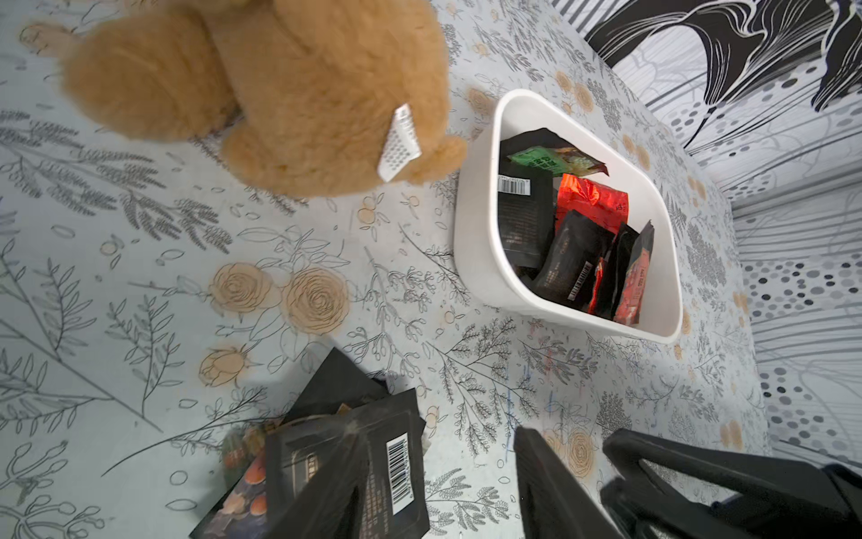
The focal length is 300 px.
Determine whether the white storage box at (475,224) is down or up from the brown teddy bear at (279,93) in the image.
Down

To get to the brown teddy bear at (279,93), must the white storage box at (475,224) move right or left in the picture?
Left

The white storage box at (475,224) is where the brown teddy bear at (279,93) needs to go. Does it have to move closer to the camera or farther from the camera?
Farther

